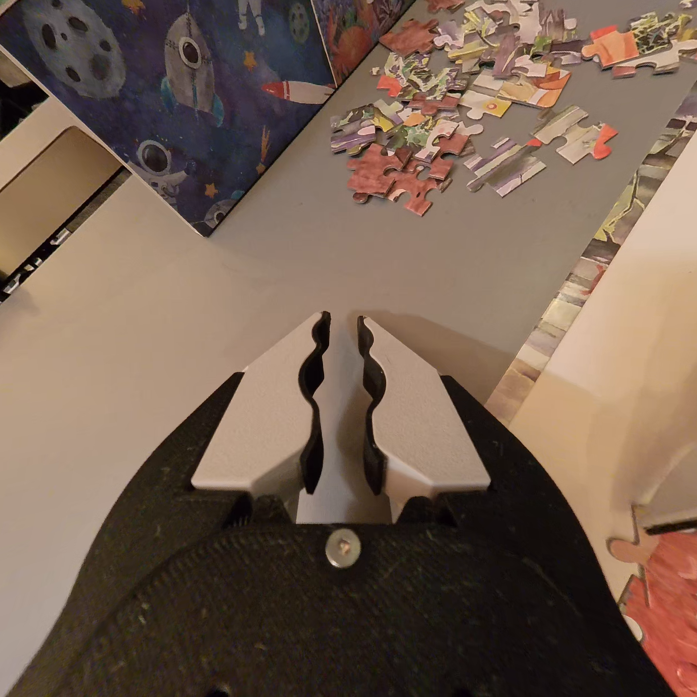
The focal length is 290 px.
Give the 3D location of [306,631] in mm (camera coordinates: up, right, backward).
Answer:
(-40, -6, -41)

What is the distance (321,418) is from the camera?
0.154m

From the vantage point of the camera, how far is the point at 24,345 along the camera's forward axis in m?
0.207

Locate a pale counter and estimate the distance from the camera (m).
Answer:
[151,320], 0.193 m

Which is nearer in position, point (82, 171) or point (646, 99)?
point (646, 99)

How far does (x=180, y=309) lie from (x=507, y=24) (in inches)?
11.79

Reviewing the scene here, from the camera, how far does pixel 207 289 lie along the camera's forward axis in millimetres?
192

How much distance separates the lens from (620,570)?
0.374ft

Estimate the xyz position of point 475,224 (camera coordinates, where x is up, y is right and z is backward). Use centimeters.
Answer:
(7.2, 7.3, -16.9)

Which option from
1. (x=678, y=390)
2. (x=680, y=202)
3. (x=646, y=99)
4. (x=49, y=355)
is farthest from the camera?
(x=49, y=355)

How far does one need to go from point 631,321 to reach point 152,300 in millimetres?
273

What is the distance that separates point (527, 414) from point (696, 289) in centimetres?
9.9

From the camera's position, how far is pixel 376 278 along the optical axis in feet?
0.561

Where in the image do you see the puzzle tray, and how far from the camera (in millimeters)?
(588, 271), 149 millimeters

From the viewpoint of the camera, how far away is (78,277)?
217 mm

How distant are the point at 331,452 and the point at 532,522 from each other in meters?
0.102

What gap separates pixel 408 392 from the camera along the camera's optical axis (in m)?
0.089

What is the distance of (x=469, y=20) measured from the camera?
0.212 metres

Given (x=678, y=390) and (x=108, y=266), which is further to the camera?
(x=108, y=266)
